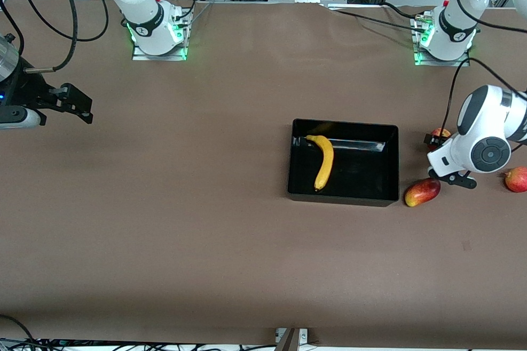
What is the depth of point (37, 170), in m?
1.123
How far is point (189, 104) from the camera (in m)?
1.200
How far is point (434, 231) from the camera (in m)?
1.057
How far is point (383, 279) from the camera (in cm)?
101.3
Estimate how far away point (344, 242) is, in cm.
104.9
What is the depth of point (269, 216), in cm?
107.4
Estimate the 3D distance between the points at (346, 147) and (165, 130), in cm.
60.5
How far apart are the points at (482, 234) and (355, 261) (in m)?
0.396
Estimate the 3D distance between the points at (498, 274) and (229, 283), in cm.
78.8
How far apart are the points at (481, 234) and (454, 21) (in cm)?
68.0
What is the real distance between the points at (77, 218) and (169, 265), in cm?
33.1
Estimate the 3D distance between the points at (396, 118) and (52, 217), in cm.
114.3
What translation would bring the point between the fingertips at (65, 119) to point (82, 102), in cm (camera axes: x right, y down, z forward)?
6.4, -2.1, -5.1
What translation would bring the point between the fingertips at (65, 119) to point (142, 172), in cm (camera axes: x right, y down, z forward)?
-4.4, 9.7, 43.5
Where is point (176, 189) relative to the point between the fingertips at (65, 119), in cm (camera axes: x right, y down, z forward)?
7.0, 15.2, 41.9
